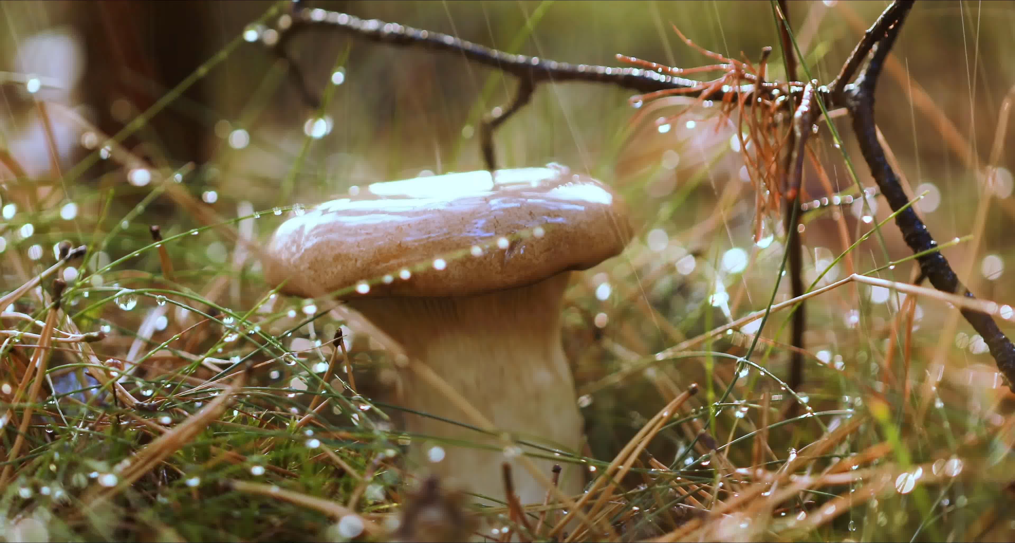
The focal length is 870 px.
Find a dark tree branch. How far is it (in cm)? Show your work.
Pixel: (507, 64)
Opposite edges: (267, 44), (827, 101)
Size in pixels = sqrt((827 - 267)^2 + (101 - 44)^2) = 563 px
True size: about 16.1 cm
Distance from the camera = focal length * true size / size in pixels = 870 * 16.1 / 563 = 24.9 cm
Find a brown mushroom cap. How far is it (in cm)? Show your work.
Pixel: (450, 234)
Opposite edges: (267, 256), (626, 213)
Size in pixels = sqrt((626 - 267)^2 + (256 - 213)^2) = 362 px
True size: about 8.0 cm
Distance from the camera = focal length * true size / size in pixels = 870 * 8.0 / 362 = 19.2 cm
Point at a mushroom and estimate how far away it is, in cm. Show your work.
Pixel: (465, 298)
Opposite edges: (380, 183), (581, 487)
Size in pixels = sqrt((581 - 380)^2 + (487 - 183)^2) = 364 px
True size: about 8.4 cm
Distance from the camera = focal length * true size / size in pixels = 870 * 8.4 / 364 = 20.1 cm
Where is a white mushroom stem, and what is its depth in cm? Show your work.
Pixel: (489, 380)
Opposite edges: (441, 298), (568, 493)
Size in pixels = sqrt((568 - 441)^2 + (493 - 298)^2) = 233 px
True size: about 5.9 cm
Distance from the camera = focal length * true size / size in pixels = 870 * 5.9 / 233 = 22.0 cm
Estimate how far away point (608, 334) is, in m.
0.29
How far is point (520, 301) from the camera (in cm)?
21.7
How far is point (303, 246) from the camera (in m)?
0.19
